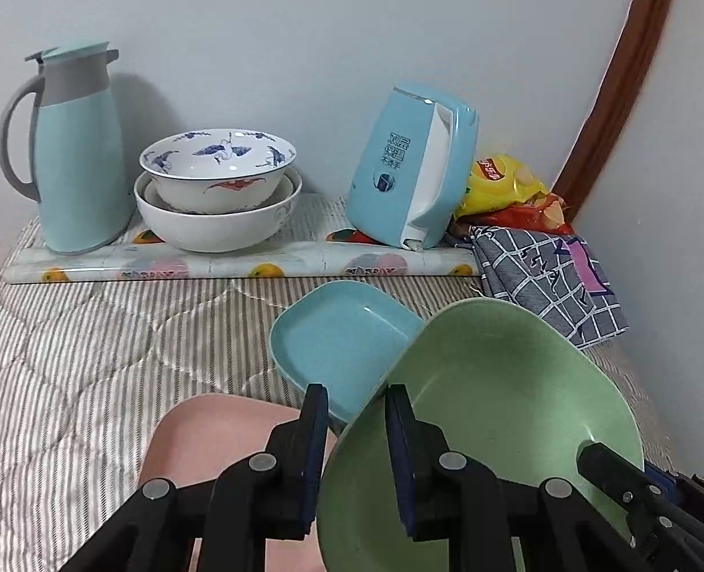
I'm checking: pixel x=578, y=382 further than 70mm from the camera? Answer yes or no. yes
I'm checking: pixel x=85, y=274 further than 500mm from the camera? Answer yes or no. no
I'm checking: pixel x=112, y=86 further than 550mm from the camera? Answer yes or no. no
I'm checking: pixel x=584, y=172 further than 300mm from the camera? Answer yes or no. yes
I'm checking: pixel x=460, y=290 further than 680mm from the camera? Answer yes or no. no
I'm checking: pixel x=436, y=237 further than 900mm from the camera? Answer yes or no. no
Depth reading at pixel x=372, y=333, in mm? Around 341mm.
